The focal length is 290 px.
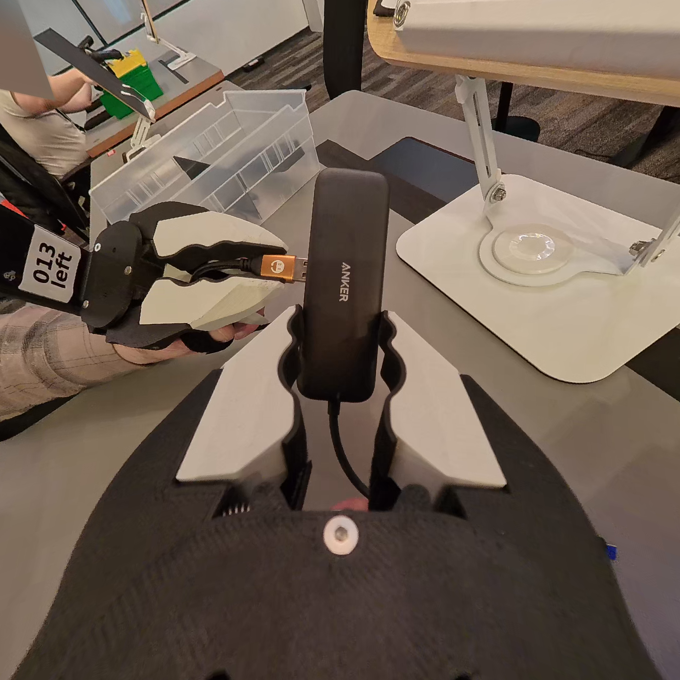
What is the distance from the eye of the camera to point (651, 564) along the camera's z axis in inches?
5.99

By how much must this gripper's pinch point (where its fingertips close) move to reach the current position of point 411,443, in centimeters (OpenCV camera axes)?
(1.7, 4.0, -8.3)

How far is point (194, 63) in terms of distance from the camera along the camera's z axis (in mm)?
1618

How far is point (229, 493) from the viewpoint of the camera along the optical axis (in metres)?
0.061

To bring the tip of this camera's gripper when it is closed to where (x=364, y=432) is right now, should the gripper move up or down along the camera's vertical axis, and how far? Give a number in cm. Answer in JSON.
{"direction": "down", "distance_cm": 9.0}

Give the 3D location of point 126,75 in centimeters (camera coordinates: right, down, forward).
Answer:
(-109.5, -136.0, 146.6)

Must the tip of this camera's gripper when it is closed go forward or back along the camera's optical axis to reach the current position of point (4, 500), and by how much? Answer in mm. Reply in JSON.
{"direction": "forward", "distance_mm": 149}

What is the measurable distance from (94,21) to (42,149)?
3098 mm

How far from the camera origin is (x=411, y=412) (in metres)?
0.079

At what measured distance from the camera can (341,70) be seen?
95.4cm

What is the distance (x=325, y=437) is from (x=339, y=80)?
1.244 metres

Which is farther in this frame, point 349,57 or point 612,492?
point 349,57

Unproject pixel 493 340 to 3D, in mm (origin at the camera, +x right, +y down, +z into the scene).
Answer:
(128, 0, 239)

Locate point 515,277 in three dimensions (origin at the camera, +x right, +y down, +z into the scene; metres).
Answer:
(0.156, -0.056, 0.254)

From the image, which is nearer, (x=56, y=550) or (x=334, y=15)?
(x=56, y=550)

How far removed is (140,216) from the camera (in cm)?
18.7

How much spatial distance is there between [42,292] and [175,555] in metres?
0.203

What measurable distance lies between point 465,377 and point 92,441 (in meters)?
0.389

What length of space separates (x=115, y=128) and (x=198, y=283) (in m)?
1.919

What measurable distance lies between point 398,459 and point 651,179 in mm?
395

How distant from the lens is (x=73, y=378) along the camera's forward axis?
0.273 metres

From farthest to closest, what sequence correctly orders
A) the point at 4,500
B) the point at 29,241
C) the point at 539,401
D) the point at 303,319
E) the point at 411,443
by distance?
the point at 4,500 → the point at 539,401 → the point at 29,241 → the point at 303,319 → the point at 411,443

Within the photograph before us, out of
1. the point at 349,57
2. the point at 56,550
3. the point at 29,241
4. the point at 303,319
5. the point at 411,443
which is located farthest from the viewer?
the point at 349,57

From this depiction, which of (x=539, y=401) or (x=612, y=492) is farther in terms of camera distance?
(x=539, y=401)

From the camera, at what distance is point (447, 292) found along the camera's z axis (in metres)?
0.271

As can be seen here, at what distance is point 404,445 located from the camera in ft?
0.228

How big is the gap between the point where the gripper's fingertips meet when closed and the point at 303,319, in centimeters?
2.7
